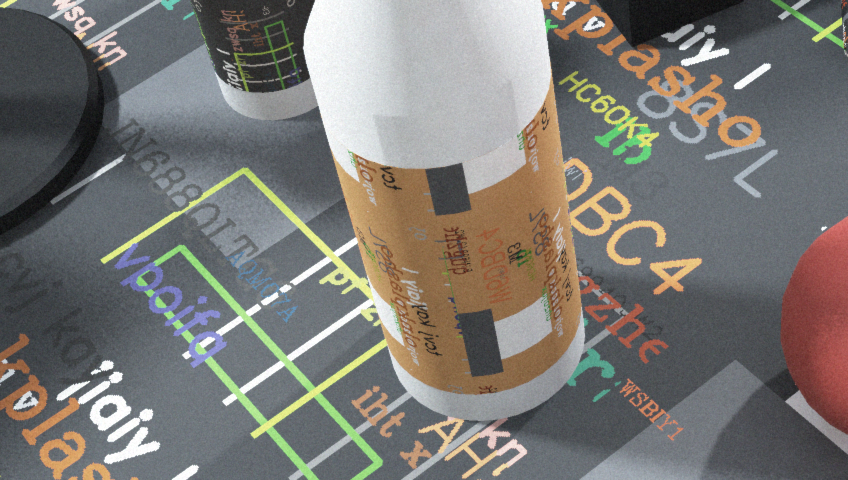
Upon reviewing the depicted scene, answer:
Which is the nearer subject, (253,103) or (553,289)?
(553,289)

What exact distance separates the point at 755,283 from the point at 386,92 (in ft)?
0.59

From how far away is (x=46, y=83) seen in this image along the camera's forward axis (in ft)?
2.10

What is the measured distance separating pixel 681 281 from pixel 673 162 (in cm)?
5.3

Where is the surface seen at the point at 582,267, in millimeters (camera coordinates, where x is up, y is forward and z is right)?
(-9, 562, 54)

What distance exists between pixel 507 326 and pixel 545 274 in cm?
2.0

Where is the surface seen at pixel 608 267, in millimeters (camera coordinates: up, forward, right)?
(-9, 560, 62)

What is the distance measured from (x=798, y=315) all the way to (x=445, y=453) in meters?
0.12

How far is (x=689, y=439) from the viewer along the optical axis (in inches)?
20.19

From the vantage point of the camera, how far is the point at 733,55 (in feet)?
2.02

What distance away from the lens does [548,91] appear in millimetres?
448

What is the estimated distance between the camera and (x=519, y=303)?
0.49 m

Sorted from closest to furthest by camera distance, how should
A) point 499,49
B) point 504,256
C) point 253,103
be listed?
point 499,49 < point 504,256 < point 253,103

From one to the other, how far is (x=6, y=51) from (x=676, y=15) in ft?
0.86

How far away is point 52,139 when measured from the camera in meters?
0.62

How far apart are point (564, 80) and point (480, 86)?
0.20 metres

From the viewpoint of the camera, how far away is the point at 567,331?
51.8 cm

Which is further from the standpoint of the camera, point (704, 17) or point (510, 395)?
point (704, 17)

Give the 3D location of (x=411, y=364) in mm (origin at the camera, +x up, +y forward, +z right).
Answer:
(-39, 519, -4)

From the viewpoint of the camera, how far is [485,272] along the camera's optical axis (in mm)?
472

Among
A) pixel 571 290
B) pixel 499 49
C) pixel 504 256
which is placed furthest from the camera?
pixel 571 290

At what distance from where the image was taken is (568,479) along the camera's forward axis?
1.675 ft
